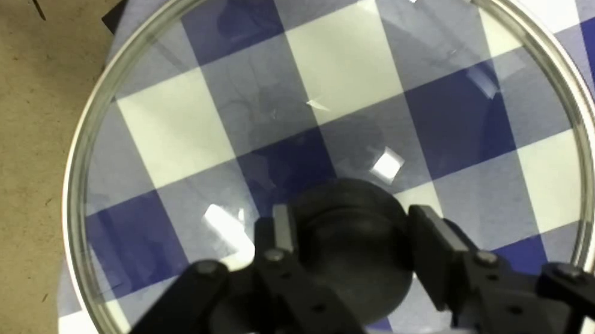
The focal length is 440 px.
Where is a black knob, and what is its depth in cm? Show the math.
Location: (358, 279)
Opposite edges: (307, 191), (408, 292)
Span in the image = √((408 - 307)² + (292 - 191)²) = 143 px
Actual span ≈ 5.5 cm
Depth = focal length × actual span / span in the image = 440 × 5.5 / 143 = 16.9 cm
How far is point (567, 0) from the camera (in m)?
0.190
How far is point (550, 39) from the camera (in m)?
0.188
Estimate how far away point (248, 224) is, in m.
0.215
